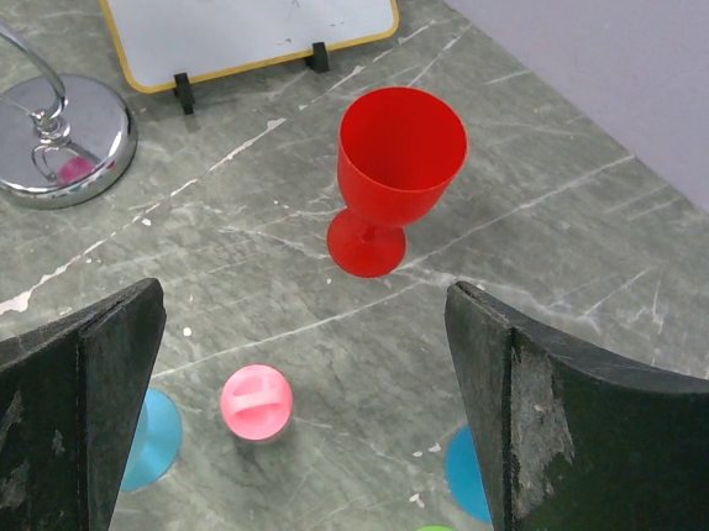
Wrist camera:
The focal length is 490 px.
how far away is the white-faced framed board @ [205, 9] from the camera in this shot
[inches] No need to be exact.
From the viewpoint of this photo, the white-faced framed board @ [205, 9] is 19 inches away.

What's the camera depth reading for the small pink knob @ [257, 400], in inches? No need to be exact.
As far as I can tell, the small pink knob @ [257, 400] is 11 inches from the camera.

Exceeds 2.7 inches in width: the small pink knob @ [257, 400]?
no

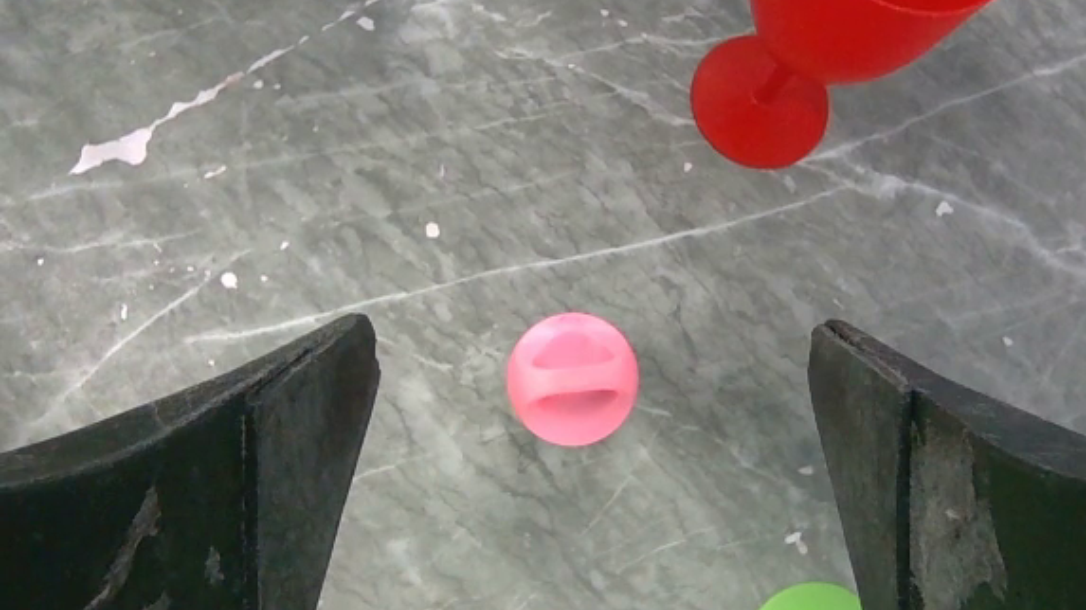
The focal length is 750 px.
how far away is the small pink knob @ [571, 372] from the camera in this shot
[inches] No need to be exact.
From the viewpoint of this photo, the small pink knob @ [571, 372] is 9 inches away.

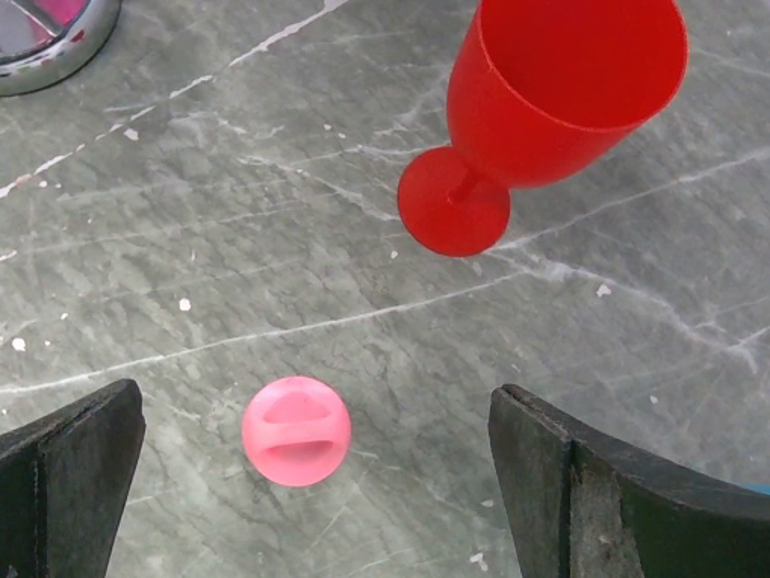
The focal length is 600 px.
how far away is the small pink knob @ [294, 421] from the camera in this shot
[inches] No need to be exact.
From the viewpoint of this photo, the small pink knob @ [294, 421] is 9 inches away.

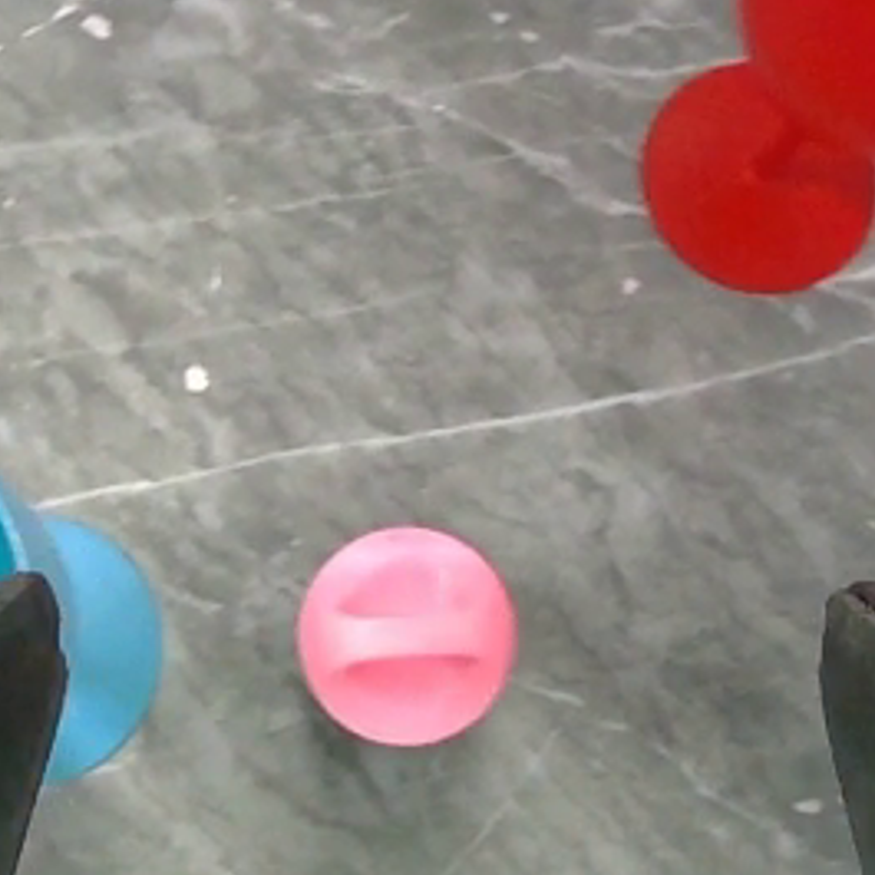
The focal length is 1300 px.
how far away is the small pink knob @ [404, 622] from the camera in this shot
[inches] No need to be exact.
From the viewpoint of this photo, the small pink knob @ [404, 622] is 9 inches away.

